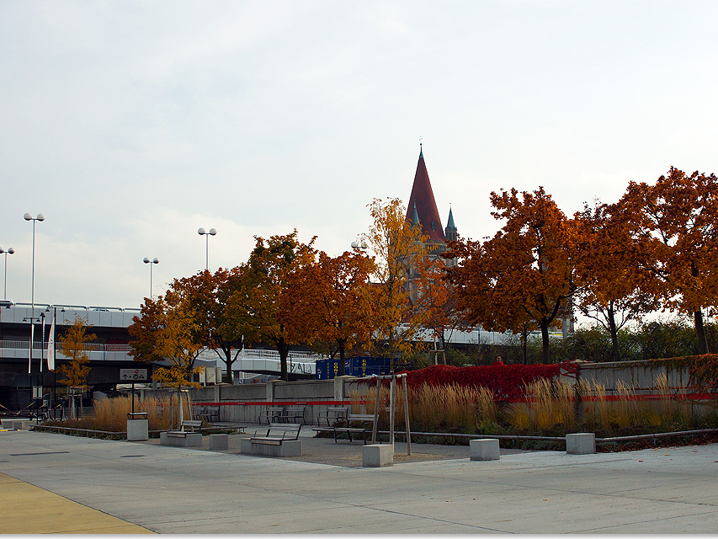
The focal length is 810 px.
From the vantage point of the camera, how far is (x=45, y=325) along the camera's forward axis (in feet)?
255

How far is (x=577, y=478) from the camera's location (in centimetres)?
1119

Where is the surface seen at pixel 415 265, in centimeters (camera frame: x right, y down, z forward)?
(234, -16, 3350)

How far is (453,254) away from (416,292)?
68.4 ft

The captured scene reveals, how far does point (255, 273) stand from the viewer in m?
41.1

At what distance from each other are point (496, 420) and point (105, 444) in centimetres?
1148

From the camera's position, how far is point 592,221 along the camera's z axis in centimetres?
3580

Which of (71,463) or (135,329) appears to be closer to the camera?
(71,463)

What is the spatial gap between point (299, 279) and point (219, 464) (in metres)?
21.5

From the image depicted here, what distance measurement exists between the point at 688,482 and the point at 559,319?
41801 millimetres

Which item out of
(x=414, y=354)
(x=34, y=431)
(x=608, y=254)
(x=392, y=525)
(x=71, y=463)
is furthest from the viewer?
(x=414, y=354)

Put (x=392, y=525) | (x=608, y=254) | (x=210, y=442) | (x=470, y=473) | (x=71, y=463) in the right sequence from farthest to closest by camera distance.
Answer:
(x=608, y=254) → (x=210, y=442) → (x=71, y=463) → (x=470, y=473) → (x=392, y=525)

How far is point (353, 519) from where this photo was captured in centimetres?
835

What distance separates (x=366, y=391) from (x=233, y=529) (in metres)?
18.4

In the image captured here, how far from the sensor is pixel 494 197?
101 ft

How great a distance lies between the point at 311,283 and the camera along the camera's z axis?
3582cm

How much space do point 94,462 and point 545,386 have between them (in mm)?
10429

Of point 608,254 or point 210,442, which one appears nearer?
point 210,442

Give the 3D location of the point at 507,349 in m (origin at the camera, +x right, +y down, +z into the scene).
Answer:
(9.70, 5.26, 52.83)

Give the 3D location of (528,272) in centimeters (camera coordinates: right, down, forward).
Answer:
(618, 11, 2948)

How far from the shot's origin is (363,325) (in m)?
34.0

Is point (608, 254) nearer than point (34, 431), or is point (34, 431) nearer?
point (608, 254)

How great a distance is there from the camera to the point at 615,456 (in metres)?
14.2
